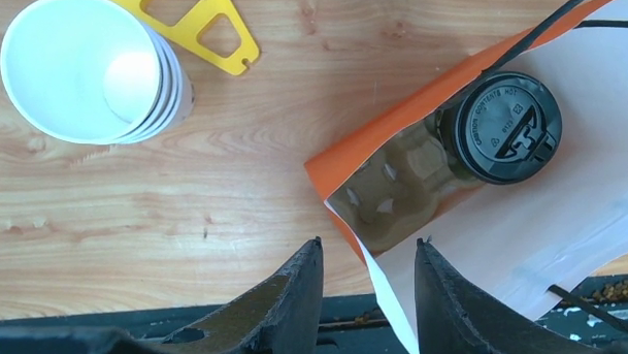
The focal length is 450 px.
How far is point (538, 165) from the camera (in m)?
0.351
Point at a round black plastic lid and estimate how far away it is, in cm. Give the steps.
Pixel: (502, 126)
Opposite edges: (464, 164), (549, 93)
Apparent size = sqrt((549 - 464)^2 + (164 - 93)^2) = 111 px
Physical size: about 8.5 cm
Distance from the camera = focal length * physical size / apparent size = 450 * 8.5 / 111 = 34.5 cm
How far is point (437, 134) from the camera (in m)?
0.428
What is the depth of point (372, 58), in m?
0.452
